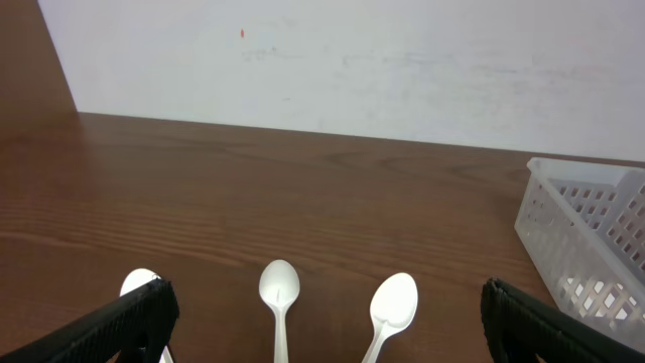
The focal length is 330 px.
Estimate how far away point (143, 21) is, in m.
0.543
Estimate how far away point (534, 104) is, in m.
0.553
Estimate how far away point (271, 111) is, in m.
0.605
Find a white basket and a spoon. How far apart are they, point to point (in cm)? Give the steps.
White basket: pixel (565, 212), depth: about 29.1 cm
Spoon: pixel (393, 307), depth: about 27.9 cm
Offset in the image plane: about 17.6 cm
Depth offset = 29.1 - 27.9 = 1.2 cm
Distance = sqrt(offset in the image plane^2 + depth offset^2) = sqrt(17.6^2 + 1.2^2) = 17.6 cm
